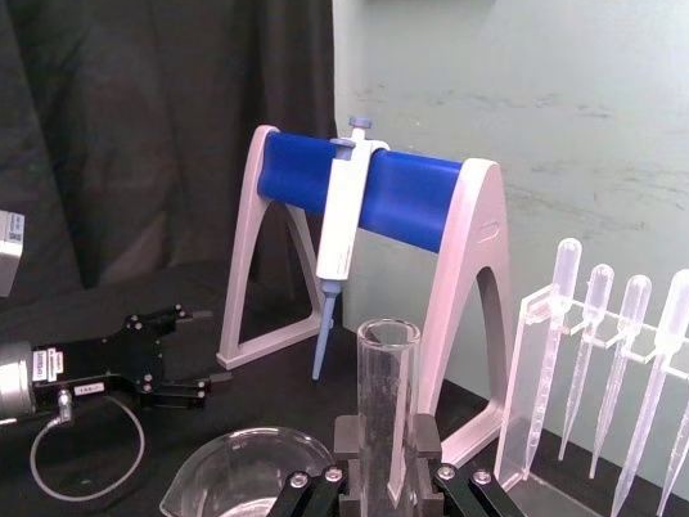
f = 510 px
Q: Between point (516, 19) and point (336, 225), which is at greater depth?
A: point (516, 19)
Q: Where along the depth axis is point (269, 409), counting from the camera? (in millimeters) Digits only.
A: 548
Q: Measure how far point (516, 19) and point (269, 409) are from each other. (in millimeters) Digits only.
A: 610
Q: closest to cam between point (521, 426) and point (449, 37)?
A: point (521, 426)
